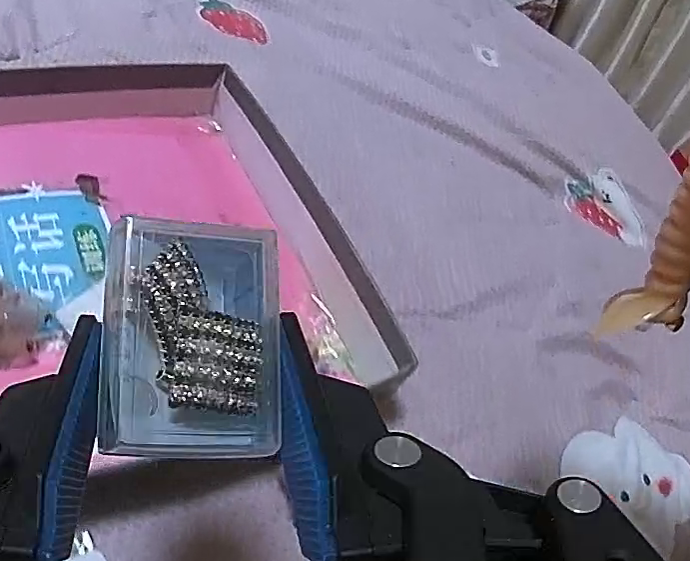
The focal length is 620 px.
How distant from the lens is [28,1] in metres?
0.382

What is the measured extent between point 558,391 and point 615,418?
0.053 m

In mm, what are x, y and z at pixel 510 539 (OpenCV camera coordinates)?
(24, 35, 77)

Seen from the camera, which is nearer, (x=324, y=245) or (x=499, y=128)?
(x=324, y=245)

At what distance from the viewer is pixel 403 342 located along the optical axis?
27.6cm

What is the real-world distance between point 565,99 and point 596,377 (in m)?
0.343

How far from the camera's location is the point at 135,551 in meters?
0.209

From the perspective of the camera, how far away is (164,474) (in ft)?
0.730

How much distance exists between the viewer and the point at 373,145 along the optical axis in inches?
16.63

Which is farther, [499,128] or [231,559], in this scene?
[499,128]

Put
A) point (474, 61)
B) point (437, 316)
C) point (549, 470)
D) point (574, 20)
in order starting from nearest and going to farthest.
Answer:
1. point (549, 470)
2. point (437, 316)
3. point (474, 61)
4. point (574, 20)

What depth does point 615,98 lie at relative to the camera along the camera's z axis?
2.096 ft

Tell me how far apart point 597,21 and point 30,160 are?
62.78 inches

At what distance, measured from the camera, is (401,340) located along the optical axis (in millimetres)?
277

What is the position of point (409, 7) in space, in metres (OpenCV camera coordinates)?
(0.082, -0.289, 0.623)

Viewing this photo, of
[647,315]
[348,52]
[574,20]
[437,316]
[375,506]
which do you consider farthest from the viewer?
[574,20]

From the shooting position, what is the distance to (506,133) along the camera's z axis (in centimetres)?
51.0

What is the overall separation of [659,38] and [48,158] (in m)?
1.594

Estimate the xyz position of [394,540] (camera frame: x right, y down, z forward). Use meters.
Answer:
(0.008, 0.033, 0.075)

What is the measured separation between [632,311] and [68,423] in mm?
170

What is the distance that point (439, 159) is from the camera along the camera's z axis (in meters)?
0.445

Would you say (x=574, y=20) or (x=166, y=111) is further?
(x=574, y=20)

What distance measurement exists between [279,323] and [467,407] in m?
0.221
